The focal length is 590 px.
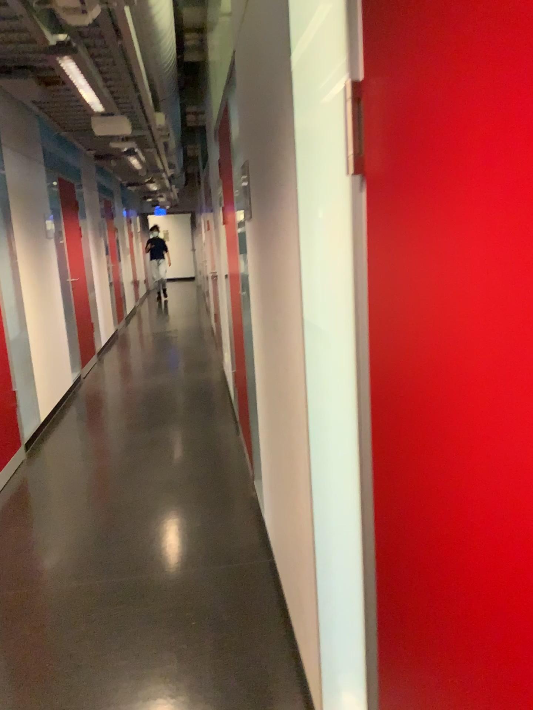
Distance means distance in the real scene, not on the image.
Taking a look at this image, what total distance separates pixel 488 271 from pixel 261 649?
1934 mm

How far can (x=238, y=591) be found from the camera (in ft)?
7.91

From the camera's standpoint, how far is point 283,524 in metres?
2.15

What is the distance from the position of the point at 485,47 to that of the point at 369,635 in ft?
2.92

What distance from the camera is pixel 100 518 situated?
308cm

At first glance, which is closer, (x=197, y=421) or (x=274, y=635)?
(x=274, y=635)

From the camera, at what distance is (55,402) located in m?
5.00

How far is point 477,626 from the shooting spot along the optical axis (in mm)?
576

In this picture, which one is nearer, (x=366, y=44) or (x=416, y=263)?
(x=416, y=263)

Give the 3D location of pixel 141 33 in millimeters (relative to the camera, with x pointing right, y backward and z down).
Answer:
(-697, -3318, -1769)

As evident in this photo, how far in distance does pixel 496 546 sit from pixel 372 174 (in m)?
0.48

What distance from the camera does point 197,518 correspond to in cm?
305

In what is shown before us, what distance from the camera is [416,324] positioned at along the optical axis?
2.18 ft

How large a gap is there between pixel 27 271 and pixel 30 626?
9.67 feet

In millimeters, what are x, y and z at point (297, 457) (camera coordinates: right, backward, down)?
(96, -1774, 333)

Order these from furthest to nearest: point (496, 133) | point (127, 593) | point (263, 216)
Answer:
1. point (127, 593)
2. point (263, 216)
3. point (496, 133)

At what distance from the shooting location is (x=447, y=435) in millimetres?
605

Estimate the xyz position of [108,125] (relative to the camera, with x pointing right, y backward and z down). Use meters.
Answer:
(-1.11, -4.16, -1.57)

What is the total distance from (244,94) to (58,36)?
89 centimetres

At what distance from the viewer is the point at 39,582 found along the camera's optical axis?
2531mm

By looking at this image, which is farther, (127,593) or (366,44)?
(127,593)

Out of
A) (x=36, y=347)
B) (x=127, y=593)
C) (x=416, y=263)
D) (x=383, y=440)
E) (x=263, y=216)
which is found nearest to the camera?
(x=416, y=263)

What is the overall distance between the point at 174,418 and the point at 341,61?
399 cm
